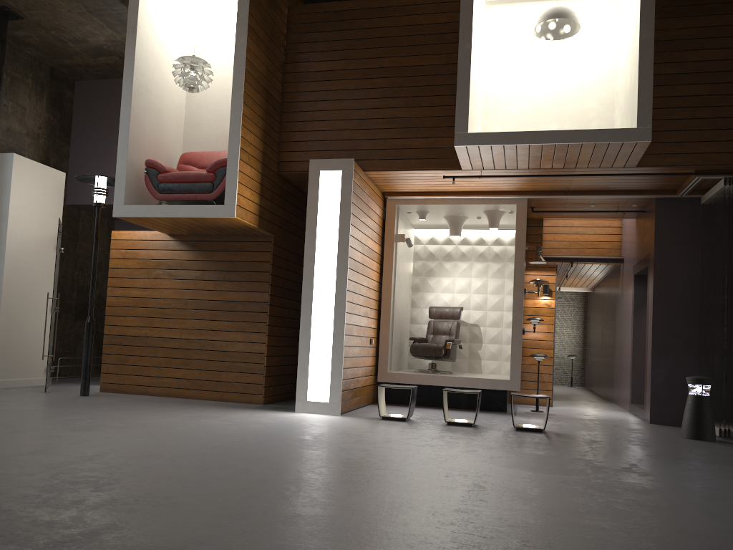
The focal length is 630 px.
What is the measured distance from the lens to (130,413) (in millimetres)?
6679

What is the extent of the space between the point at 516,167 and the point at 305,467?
15.8 feet

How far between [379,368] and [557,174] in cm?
362

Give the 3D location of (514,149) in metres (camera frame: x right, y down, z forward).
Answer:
(1.62, -1.72, 6.93)

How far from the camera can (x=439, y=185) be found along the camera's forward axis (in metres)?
8.65

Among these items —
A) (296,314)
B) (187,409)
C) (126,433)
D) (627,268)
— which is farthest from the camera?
(627,268)

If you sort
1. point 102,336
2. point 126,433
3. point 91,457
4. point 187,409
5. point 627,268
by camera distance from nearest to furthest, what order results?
point 91,457 < point 126,433 < point 187,409 < point 627,268 < point 102,336

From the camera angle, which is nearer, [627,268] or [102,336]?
[627,268]

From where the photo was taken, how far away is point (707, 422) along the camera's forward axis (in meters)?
6.91

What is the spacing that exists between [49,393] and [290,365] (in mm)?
3169

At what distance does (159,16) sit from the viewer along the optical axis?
8.19m

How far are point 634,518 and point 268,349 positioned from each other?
5.64m

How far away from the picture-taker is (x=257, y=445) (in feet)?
16.7

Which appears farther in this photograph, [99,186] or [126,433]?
[99,186]

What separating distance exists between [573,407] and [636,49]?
5.66 m

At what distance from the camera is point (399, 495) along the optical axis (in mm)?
3644

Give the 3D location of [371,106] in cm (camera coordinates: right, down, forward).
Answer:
(6, -258, 816)

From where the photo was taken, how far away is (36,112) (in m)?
10.0

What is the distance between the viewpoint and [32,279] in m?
9.06

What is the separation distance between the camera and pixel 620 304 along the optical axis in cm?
1139

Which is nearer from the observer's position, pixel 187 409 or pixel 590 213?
pixel 187 409

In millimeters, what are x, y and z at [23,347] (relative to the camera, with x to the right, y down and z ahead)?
(-4838, 578, 8955)

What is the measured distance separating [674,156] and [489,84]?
264cm
